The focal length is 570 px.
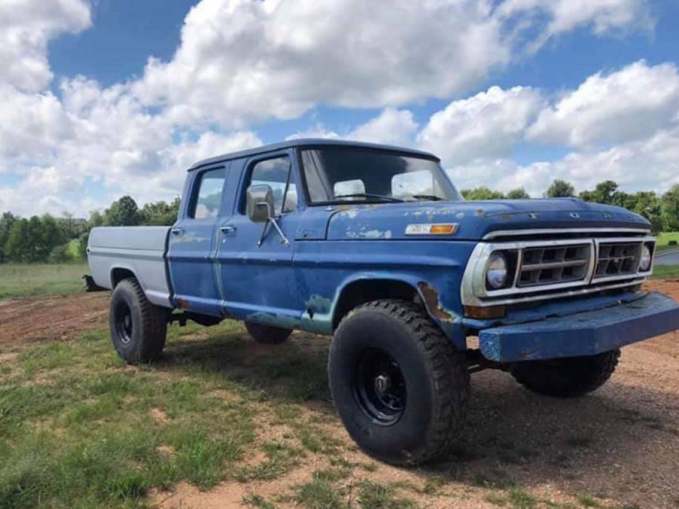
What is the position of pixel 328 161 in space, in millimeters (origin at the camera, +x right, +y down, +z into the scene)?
(-81, -708, 4320)

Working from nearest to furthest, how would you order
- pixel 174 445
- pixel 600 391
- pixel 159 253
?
pixel 174 445
pixel 600 391
pixel 159 253

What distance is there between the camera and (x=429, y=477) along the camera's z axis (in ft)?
10.5

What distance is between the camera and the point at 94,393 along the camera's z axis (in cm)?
487

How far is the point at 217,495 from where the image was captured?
299 cm

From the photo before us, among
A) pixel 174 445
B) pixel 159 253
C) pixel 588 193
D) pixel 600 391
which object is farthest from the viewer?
pixel 588 193

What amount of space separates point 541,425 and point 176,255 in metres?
3.46

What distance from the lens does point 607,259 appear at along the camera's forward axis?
11.8ft

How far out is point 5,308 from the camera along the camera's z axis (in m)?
11.3

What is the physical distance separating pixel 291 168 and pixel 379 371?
169 cm

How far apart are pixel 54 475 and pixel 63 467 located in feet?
0.24

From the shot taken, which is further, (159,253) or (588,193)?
(588,193)

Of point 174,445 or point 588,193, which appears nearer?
point 174,445

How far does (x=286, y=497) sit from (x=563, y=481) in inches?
59.5

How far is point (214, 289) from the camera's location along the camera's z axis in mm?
4892

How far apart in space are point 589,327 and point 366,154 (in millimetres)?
2213

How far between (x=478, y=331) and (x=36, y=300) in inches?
481

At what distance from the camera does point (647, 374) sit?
5166 millimetres

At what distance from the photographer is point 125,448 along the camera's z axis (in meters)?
3.47

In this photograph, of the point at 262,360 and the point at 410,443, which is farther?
the point at 262,360

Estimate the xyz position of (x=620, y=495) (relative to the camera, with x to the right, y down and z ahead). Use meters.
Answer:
(1.45, 1.25, 2.94)

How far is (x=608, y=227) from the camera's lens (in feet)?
11.6

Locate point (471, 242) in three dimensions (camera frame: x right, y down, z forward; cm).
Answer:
(69, -6, 297)
